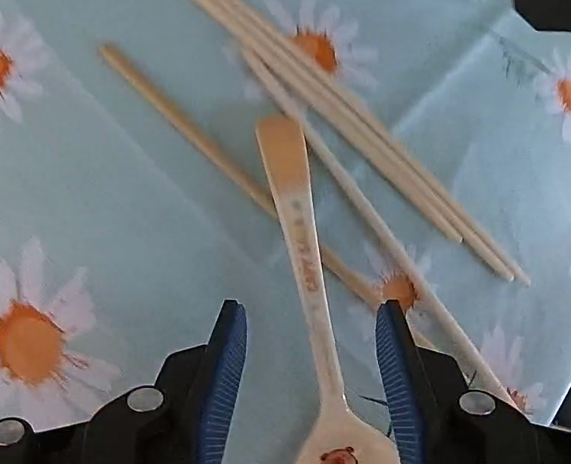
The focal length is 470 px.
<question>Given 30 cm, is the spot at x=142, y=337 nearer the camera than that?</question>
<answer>Yes</answer>
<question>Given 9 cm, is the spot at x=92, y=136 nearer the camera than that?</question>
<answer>No</answer>
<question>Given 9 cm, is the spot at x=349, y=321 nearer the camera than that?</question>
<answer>No</answer>
